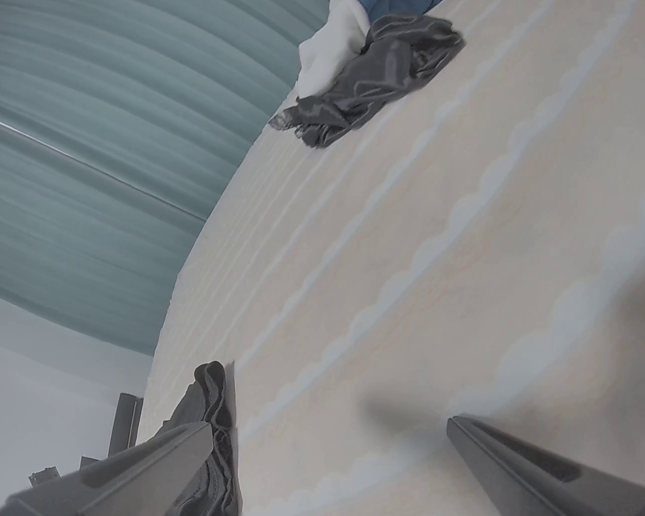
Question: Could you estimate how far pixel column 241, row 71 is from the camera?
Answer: about 1.25 meters

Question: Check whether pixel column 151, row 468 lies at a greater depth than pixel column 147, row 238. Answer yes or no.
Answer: no

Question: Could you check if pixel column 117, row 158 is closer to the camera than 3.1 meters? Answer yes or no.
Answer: yes

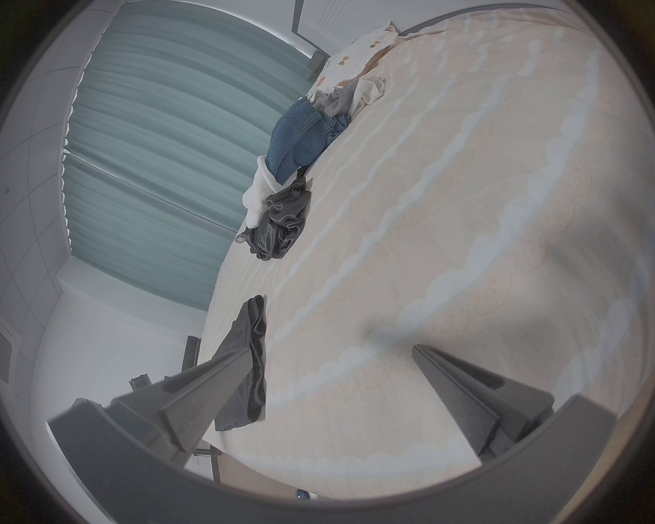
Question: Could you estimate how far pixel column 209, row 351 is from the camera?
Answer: about 0.66 meters

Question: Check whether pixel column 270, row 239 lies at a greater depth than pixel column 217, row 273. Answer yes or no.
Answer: no

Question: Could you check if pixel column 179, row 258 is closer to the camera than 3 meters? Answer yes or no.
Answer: yes

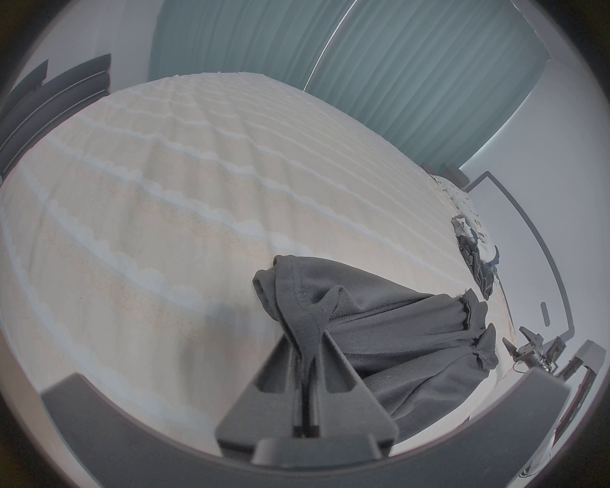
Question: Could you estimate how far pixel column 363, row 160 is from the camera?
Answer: about 0.41 meters

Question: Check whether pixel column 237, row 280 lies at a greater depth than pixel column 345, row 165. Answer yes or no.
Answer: no

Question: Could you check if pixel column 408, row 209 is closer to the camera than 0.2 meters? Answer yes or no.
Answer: no

